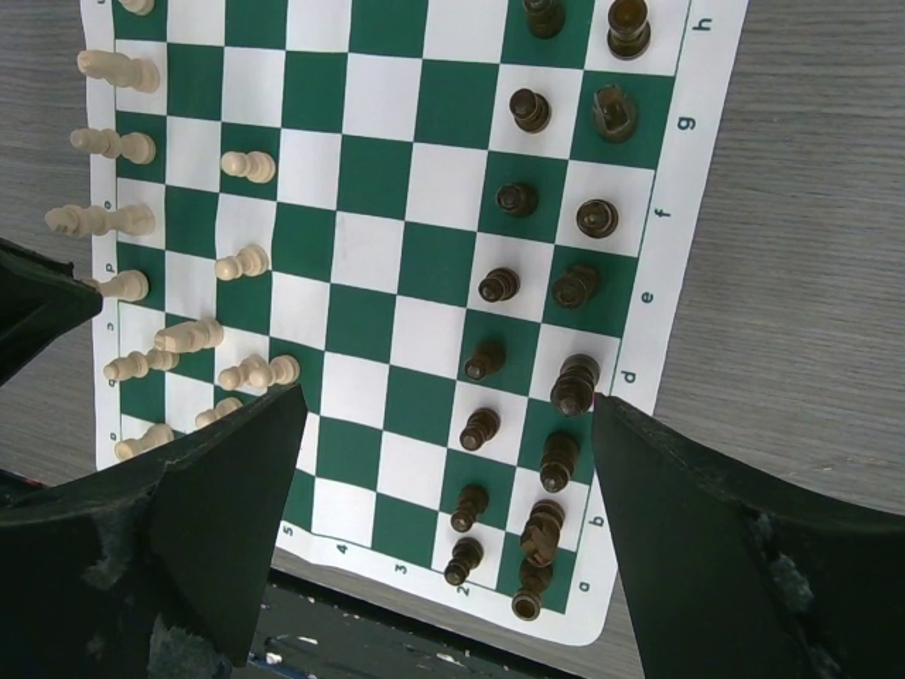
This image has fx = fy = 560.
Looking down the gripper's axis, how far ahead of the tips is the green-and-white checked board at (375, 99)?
Roughly 6.9 inches
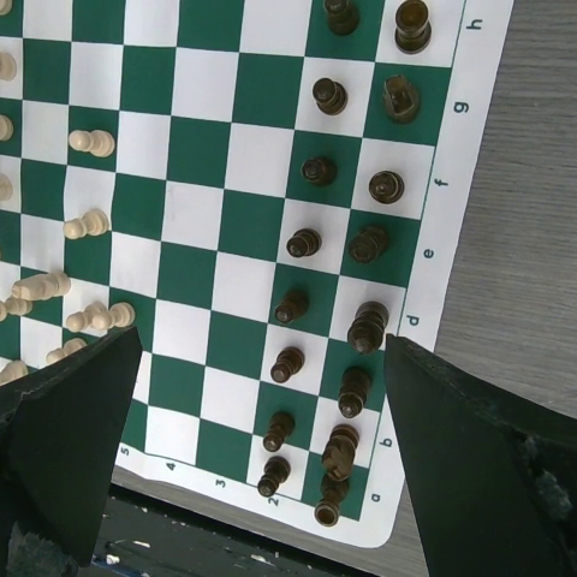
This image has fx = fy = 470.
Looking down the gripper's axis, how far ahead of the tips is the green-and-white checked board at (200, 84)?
Roughly 6.9 inches
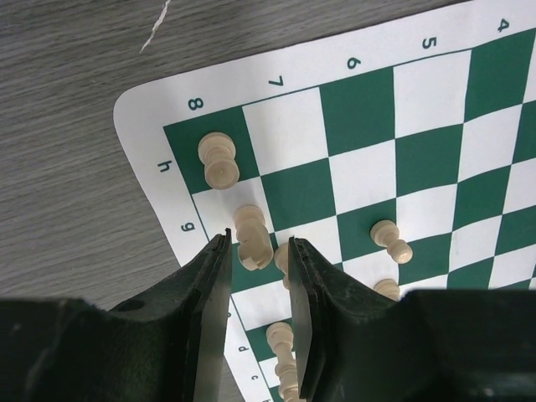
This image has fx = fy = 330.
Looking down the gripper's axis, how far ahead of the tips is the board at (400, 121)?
Roughly 2.3 inches
